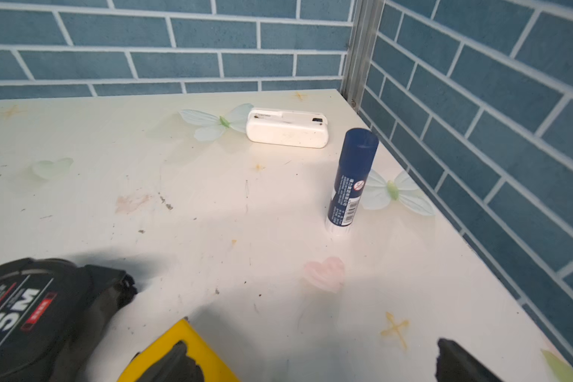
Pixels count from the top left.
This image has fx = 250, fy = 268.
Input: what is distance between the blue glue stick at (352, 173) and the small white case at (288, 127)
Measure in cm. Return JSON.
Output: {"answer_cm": 15.3}
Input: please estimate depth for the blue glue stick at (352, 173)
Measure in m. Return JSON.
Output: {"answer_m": 0.197}
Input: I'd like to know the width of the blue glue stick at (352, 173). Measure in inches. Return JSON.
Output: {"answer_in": 1.0}
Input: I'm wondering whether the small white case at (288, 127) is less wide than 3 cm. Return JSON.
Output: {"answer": false}
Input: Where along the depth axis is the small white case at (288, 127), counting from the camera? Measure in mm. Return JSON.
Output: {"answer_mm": 320}
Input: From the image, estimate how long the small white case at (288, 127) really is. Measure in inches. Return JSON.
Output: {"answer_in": 4.1}
